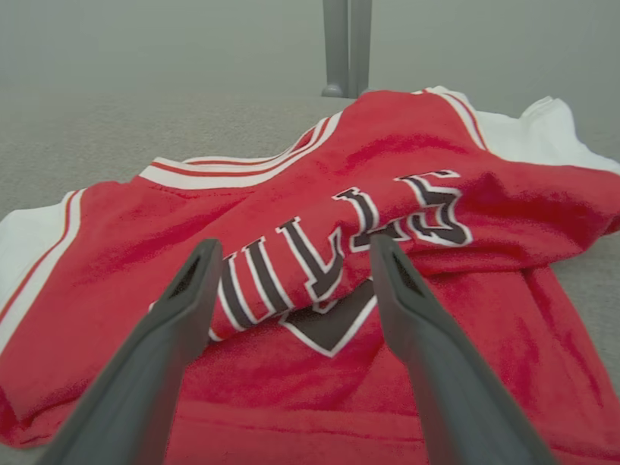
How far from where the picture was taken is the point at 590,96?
544mm

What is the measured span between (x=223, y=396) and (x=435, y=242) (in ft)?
0.372

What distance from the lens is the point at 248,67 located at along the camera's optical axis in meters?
0.687

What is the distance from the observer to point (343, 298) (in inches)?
6.67

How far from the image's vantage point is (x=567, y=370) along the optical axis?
159 mm

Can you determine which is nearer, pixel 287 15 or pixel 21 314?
pixel 21 314

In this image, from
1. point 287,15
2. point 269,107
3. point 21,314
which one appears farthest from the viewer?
point 287,15

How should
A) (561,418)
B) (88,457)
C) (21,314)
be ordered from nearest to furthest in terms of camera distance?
(88,457) < (561,418) < (21,314)

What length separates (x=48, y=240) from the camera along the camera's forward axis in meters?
0.212

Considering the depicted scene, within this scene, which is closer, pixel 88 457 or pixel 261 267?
pixel 88 457

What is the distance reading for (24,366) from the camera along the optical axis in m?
0.153

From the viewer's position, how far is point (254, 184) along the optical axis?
230 millimetres

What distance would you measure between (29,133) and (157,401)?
399 millimetres

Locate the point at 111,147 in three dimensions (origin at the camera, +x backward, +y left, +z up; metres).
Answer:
(-0.312, 0.173, 0.074)

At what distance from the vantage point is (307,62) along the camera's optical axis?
646 mm

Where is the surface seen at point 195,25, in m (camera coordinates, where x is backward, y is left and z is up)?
(-0.657, 0.209, 0.380)

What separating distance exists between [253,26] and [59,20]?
457 millimetres

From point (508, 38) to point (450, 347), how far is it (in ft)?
1.940

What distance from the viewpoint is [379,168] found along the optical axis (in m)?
0.212

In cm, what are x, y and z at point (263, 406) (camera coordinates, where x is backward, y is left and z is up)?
(-15.7, 1.9, -7.2)

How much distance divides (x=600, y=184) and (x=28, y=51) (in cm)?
110.4

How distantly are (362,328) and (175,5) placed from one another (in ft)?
2.324
